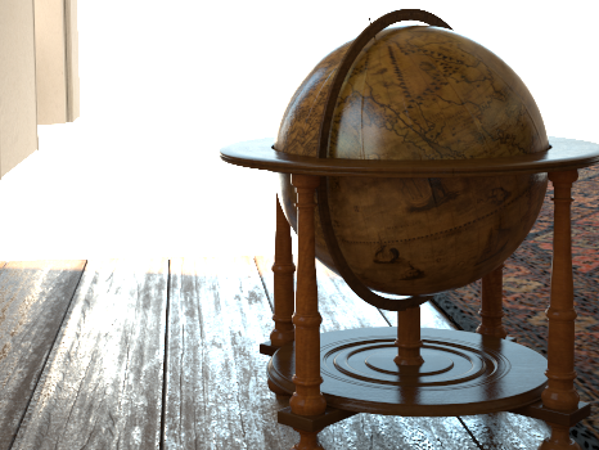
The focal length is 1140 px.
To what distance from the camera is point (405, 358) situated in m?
3.97

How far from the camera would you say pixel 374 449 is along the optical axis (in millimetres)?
3843

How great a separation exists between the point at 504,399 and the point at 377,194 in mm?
747

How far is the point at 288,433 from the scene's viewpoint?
3987mm

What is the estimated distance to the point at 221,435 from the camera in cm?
397

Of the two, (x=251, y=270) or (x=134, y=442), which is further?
(x=251, y=270)

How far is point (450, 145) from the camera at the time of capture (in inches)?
136

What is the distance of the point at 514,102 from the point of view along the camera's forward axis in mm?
3587

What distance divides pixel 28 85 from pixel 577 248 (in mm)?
8079

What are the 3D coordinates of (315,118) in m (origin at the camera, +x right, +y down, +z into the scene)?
(0.05, -0.33, 3.58)

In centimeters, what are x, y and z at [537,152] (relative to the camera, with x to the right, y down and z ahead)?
(74, -23, 363)

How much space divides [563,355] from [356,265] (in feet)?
2.23

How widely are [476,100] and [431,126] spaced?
172 mm

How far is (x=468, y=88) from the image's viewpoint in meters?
3.51

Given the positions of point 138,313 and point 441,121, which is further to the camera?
point 138,313

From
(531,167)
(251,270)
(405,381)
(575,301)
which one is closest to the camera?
(531,167)

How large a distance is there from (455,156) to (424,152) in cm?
9

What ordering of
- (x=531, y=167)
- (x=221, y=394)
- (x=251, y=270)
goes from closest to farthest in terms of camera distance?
(x=531, y=167) < (x=221, y=394) < (x=251, y=270)

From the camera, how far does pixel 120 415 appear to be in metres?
4.14

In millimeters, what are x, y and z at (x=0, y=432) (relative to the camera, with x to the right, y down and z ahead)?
(-1040, 723, 3954)

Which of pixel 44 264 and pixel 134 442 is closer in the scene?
pixel 134 442

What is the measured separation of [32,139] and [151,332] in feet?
29.1

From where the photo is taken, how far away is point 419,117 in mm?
3448
